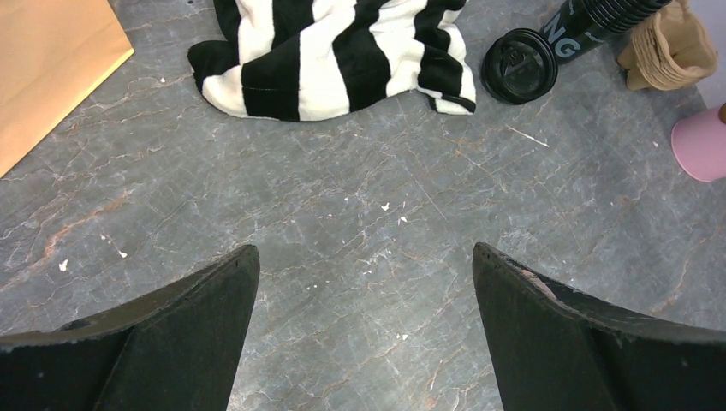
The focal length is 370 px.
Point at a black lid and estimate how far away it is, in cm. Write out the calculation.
Location: (520, 63)
Endpoints: (486, 89), (550, 48)
Span in pixels = √((550 − 486)² + (89 − 48)²) = 76 px
Real span ≈ 10.3 cm
Distance from the camera = focal length × real span ÷ span in pixels = 370 × 10.3 ÷ 76 = 50.1 cm
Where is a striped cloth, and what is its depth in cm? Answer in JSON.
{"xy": [313, 57], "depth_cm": 37.3}
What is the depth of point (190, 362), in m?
0.092
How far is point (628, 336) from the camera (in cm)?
6.2
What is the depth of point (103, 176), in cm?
35.8
